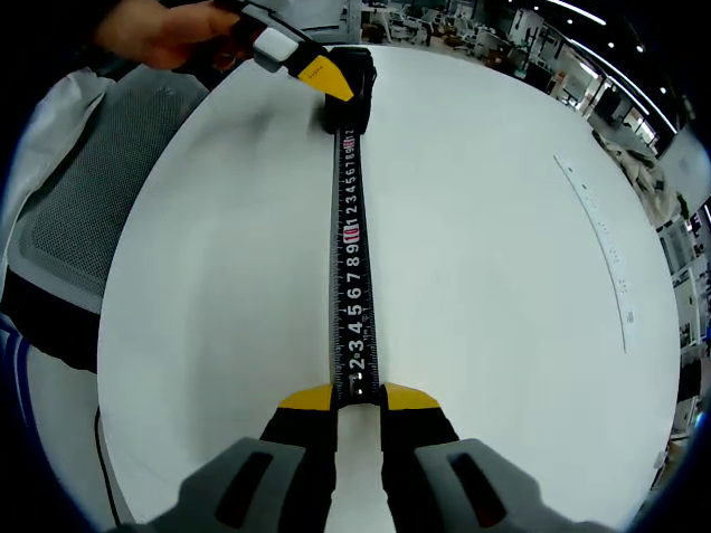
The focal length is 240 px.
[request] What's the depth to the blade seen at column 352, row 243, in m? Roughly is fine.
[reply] It's 0.15 m away.
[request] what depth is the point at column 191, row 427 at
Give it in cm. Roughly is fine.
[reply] Around 10 cm.
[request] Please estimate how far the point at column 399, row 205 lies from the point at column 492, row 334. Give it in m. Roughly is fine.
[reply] 0.12 m
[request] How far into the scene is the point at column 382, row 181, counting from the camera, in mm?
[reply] Looks like 186 mm.
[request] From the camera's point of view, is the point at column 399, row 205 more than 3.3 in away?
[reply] Yes.
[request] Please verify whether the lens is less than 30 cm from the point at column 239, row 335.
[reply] Yes.
